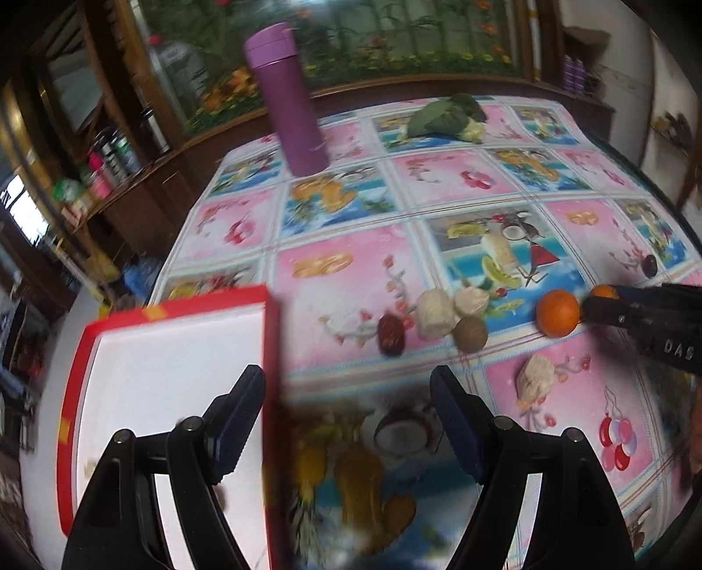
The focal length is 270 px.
camera to the tall purple flask seen at (290, 101) distance pls
[a] 6.6 inches [b] 4.1 inches [c] 10.6 inches
c
Would you say the leafy green vegetable seen at (448, 116) is behind the brown round fruit seen at (470, 334), depth-wise, from the camera's view?
[a] No [b] Yes
b
The red tray seen at (176, 307) farther than the red date seen at (392, 336) by?
[a] 3.0 inches [b] 0.7 inches [c] 0.3 inches [d] 1.4 inches
d
